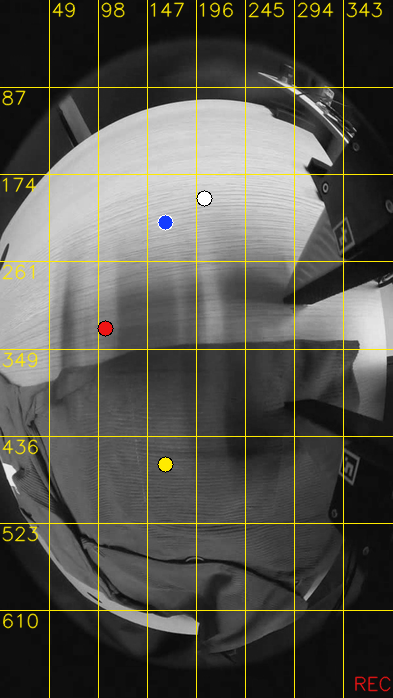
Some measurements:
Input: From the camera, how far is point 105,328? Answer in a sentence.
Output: It's 5.6 inches away.
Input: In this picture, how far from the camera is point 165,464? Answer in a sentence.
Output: I'd estimate 4.9 inches.
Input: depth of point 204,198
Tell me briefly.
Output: 5.4 inches, roughly.
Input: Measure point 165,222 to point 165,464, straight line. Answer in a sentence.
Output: I get 6.9 inches.
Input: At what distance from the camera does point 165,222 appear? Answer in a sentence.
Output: I'd estimate 5.5 inches.
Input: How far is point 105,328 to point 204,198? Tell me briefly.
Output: 5.2 inches or so.
